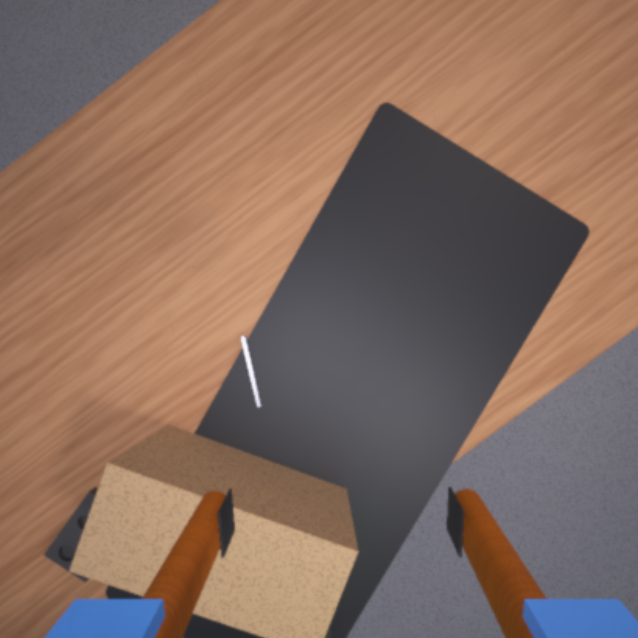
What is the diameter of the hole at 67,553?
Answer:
2.0cm
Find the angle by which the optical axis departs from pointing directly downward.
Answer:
2°
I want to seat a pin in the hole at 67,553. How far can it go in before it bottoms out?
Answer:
0.6cm
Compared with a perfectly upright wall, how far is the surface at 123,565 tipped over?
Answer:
90°
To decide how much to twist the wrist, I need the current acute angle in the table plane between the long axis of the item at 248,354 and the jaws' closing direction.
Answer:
79°
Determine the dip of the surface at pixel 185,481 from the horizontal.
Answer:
89°
